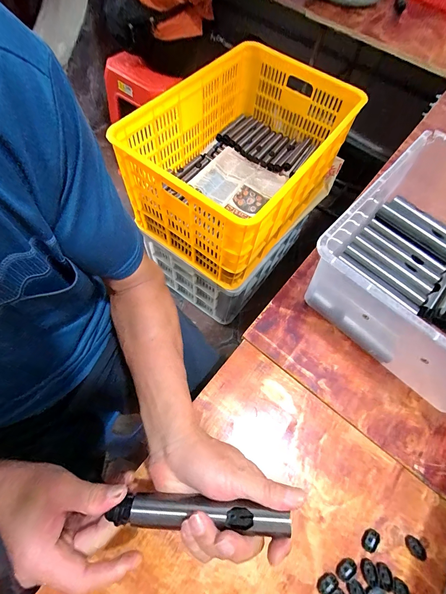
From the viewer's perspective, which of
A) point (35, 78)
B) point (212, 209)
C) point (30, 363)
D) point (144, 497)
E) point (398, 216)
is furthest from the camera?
point (212, 209)

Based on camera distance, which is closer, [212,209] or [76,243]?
[76,243]

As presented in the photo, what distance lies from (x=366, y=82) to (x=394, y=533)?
1.337 meters

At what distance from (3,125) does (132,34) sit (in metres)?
1.016

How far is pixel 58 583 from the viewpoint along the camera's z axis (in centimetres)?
21.1

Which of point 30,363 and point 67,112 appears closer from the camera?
point 67,112

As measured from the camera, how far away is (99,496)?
245 mm

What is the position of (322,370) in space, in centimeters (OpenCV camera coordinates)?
(14.0, 10.4, 39.3)

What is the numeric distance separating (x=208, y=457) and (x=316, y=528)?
180mm

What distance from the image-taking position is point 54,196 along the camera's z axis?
0.232 meters

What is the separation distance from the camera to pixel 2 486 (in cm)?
25.2

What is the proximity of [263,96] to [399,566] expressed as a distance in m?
1.170

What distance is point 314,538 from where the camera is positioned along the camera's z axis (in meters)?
0.314

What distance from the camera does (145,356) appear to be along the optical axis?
330mm

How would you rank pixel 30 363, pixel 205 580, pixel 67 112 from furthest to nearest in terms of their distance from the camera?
pixel 30 363, pixel 205 580, pixel 67 112

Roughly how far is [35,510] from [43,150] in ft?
0.958

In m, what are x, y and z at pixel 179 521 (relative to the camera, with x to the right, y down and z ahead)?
(-0.038, 0.196, 0.244)

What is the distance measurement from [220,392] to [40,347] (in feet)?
0.761

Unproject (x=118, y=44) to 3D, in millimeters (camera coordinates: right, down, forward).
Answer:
(-347, -842, 927)

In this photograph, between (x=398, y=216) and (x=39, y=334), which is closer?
(x=39, y=334)

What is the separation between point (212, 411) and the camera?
36.1 centimetres

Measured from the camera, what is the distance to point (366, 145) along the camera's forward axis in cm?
109.4

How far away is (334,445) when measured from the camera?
14.01 inches
